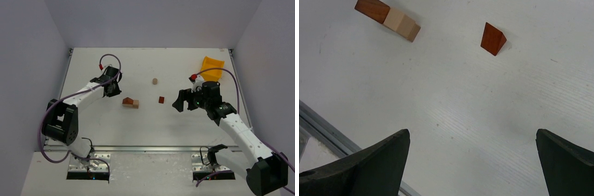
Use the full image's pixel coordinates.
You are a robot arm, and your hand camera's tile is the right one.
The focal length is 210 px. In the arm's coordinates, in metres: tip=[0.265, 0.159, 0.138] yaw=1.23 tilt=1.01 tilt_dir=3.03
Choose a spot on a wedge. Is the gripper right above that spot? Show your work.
Wedge: at (492, 38)
Going straight down, the gripper lands at: (513, 126)
Offset right in the picture ≈ -0.023 m
Offset up in the picture ≈ 0.120 m
Picture right, in the arm's axes = (cos(yaw), sin(yaw)) = (cos(1.23), sin(1.23)) = (0.334, 0.942)
Picture up, in the arm's axes = (-sin(yaw), cos(yaw)) = (-0.942, 0.334)
Move = offset right * picture right + offset up * picture up = -0.023 * (0.334, 0.942) + 0.120 * (-0.942, 0.334) = (-0.121, 0.018) m
Target = tip + move = (0.265, 0.159) + (-0.121, 0.018) = (0.144, 0.177) m
Distance to move = sqrt((-0.121)^2 + 0.018^2) = 0.122 m
Lined up (within 0.02 m)? 0.122 >= 0.02, so no
